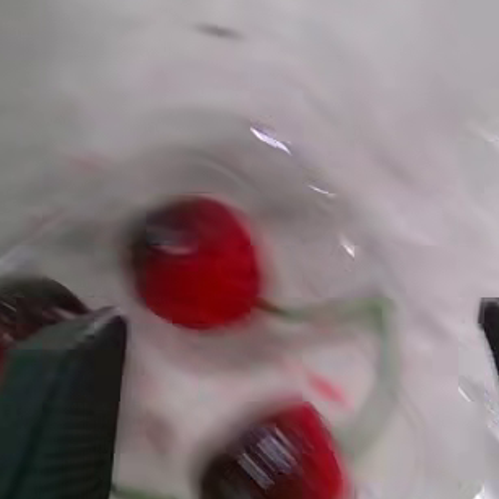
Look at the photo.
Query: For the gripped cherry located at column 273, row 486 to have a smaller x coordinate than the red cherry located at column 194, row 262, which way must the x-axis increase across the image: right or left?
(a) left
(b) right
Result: (a) left
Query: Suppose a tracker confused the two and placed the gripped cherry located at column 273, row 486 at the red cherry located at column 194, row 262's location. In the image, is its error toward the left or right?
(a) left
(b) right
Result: (a) left
